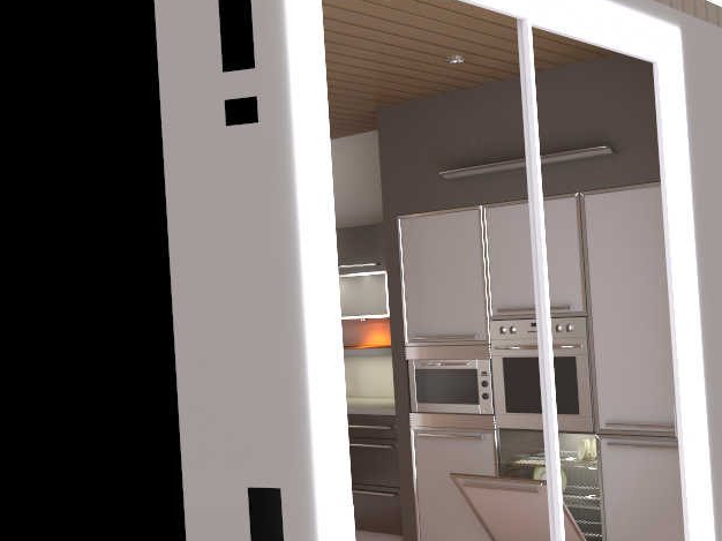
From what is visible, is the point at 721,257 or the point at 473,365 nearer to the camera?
the point at 721,257

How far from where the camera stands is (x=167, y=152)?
2237mm

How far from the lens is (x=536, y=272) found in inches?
137

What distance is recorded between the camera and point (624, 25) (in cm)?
397

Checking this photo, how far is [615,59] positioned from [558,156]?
54cm

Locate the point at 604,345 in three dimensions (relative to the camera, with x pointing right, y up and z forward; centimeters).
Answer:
(123, -38, 514)

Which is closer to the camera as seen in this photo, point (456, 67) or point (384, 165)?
point (456, 67)

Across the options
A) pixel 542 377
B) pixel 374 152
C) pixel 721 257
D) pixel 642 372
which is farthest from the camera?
pixel 374 152

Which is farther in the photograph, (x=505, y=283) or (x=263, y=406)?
(x=505, y=283)

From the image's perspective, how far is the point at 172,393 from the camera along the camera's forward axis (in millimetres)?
2201

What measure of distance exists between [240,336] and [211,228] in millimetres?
257

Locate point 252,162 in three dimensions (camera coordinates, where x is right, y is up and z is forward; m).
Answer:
(-0.26, 0.26, 2.42)

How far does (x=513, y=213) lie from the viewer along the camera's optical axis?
5482 millimetres

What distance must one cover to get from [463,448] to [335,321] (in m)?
3.26

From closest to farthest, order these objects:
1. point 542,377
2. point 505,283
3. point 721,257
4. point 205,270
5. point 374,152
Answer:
point 205,270, point 542,377, point 721,257, point 505,283, point 374,152

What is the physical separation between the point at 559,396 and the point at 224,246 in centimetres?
333

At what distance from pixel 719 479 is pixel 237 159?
2894mm

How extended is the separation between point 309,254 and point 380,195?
171 inches

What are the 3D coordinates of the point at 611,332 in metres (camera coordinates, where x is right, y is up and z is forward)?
(1.25, -0.31, 5.12)

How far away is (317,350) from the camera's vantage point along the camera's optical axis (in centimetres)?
255

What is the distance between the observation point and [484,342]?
18.4 feet

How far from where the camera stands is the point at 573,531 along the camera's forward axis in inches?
198

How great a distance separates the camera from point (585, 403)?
520 centimetres
